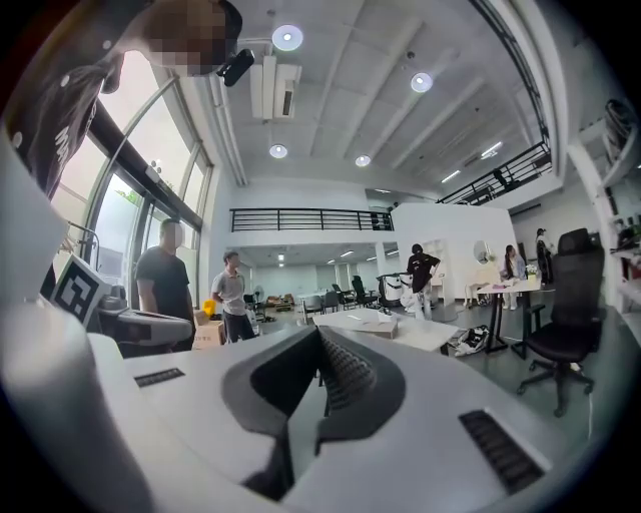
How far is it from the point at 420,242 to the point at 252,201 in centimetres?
577.9

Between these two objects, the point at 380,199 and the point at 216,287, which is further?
the point at 380,199

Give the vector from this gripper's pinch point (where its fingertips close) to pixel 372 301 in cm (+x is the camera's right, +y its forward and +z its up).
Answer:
(146.7, 406.0, -137.4)

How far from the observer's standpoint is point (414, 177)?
688.2cm

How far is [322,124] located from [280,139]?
150.2cm

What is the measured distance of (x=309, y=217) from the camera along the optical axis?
5206 mm

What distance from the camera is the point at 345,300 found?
4.183 m

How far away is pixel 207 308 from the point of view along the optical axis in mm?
2569

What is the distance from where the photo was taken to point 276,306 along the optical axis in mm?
6977

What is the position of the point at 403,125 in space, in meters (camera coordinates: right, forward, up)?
(2.905, 4.082, 4.526)

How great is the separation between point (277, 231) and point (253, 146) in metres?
3.259

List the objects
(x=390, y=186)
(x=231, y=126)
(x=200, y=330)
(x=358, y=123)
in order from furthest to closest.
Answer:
(x=390, y=186) → (x=358, y=123) → (x=231, y=126) → (x=200, y=330)

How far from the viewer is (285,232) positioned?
15.376 ft

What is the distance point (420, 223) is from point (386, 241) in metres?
1.458

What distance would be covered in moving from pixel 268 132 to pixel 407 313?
21.830ft

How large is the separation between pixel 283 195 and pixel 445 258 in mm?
5536

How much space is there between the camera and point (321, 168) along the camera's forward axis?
561.4 cm

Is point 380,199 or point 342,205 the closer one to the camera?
point 342,205

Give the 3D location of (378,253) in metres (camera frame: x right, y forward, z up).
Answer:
(2.099, 5.452, -0.071)

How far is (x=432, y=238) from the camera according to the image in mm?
4036

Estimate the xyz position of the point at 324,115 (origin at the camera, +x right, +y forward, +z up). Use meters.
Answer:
(0.066, 3.822, 4.312)

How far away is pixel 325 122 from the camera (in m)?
4.098

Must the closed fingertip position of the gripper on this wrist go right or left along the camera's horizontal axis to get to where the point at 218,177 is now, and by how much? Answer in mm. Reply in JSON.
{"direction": "left", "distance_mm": 2751}

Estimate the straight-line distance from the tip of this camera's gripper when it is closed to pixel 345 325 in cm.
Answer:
117.3

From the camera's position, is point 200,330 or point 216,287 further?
point 200,330

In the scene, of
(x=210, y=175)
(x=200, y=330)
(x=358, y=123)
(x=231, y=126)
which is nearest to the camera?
(x=200, y=330)

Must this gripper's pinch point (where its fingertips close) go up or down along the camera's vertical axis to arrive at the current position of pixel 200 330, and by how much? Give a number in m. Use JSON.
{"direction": "down", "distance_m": 1.234}
